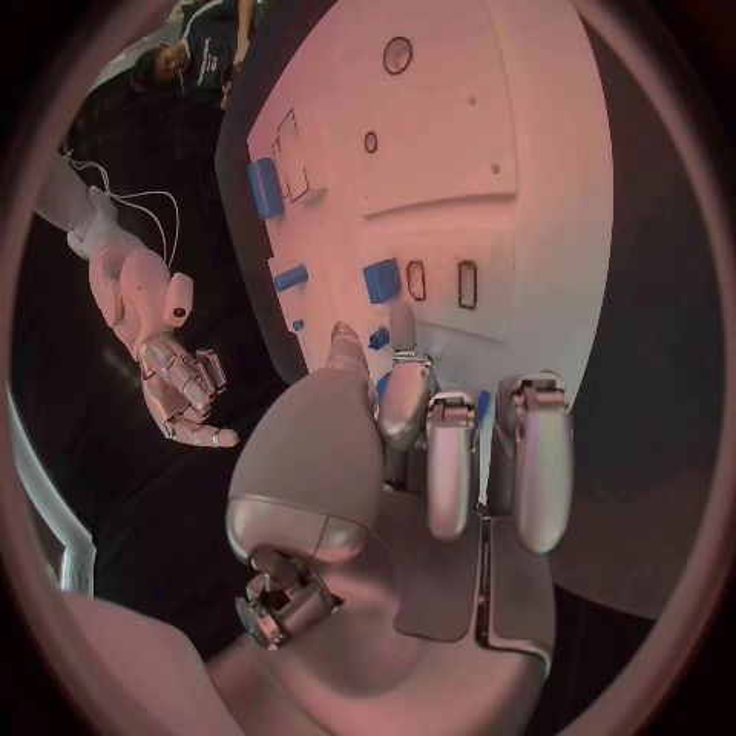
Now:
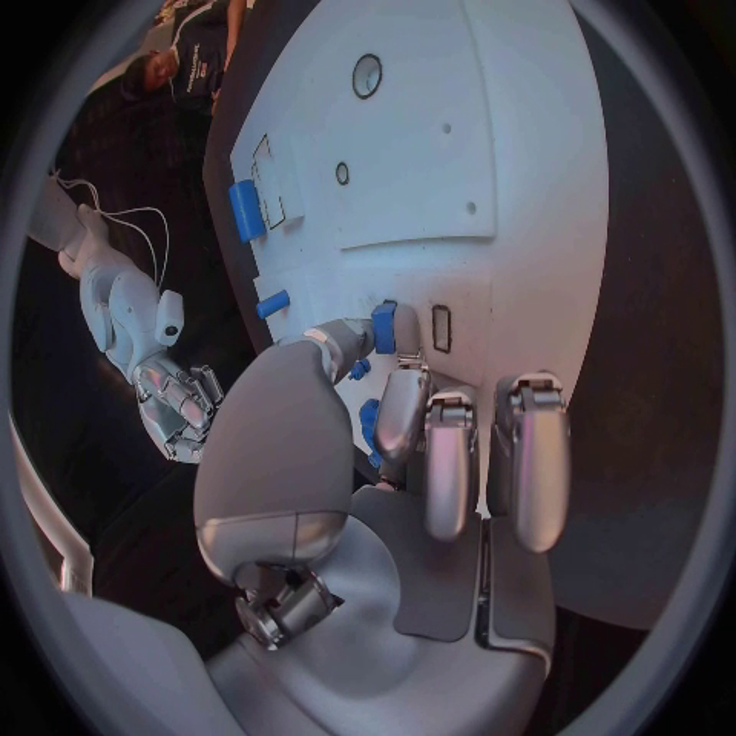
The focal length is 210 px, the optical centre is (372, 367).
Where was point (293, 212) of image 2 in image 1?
[316, 184]
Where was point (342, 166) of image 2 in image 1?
[371, 135]
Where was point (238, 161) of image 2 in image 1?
[255, 143]
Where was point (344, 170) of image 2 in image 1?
[372, 139]
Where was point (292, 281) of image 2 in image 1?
[310, 255]
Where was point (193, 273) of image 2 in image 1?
[202, 265]
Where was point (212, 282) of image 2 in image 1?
[220, 274]
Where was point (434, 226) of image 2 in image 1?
[461, 185]
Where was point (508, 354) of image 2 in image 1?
[530, 309]
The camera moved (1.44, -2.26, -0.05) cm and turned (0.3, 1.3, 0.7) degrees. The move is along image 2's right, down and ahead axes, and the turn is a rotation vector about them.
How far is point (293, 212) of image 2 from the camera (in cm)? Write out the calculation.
In image 1: (316, 184)
Lens distortion: too large to triangulate
Depth by eye ≈ 15.9 cm
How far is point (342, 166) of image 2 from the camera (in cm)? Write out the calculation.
In image 1: (371, 135)
Lens distortion: too large to triangulate
Depth by eye ≈ 11.1 cm
